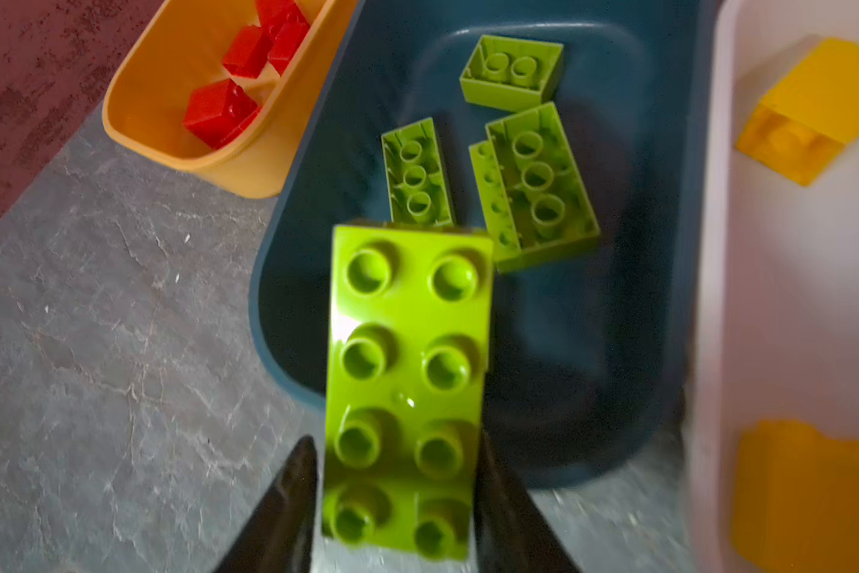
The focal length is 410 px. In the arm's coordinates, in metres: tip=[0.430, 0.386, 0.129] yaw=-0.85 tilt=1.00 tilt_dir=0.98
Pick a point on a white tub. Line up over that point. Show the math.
White tub: at (836, 263)
Where the gripper would land: (382, 463)
Gap right in the image ≈ 0.154 m
Gap up in the image ≈ 0.065 m
Image right, in the arm's axes = (cos(yaw), sin(yaw)) = (cos(-0.85), sin(-0.85)) = (0.660, -0.751)
Image up, in the arm's axes = (-sin(yaw), cos(yaw)) = (0.751, 0.660)
Move = gap right * image right + gap up * image up = 0.154 * (0.660, -0.751) + 0.065 * (0.751, 0.660) = (0.150, -0.073) m
Goal = tip + move = (0.430, 0.386) + (0.150, -0.073) = (0.580, 0.313) m
Distance to move = sqrt(0.150^2 + (-0.073)^2) = 0.167 m
Lined up already (within 0.02 m)? 0.167 >= 0.02, so no
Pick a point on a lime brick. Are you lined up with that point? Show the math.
Lime brick: at (412, 281)
Where the gripper would land: (382, 463)
Gap right in the image ≈ 0.018 m
Gap up in the image ≈ 0.030 m
Image right, in the arm's axes = (cos(yaw), sin(yaw)) = (cos(-0.85), sin(-0.85)) = (0.660, -0.751)
Image up, in the arm's axes = (-sin(yaw), cos(yaw)) = (0.751, 0.660)
Move = gap right * image right + gap up * image up = 0.018 * (0.660, -0.751) + 0.030 * (0.751, 0.660) = (0.034, 0.006) m
Goal = tip + move = (0.430, 0.386) + (0.034, 0.006) = (0.464, 0.392) m
Distance to move = sqrt(0.034^2 + 0.006^2) = 0.035 m
Lined up (within 0.02 m)? 0.035 >= 0.02, so no
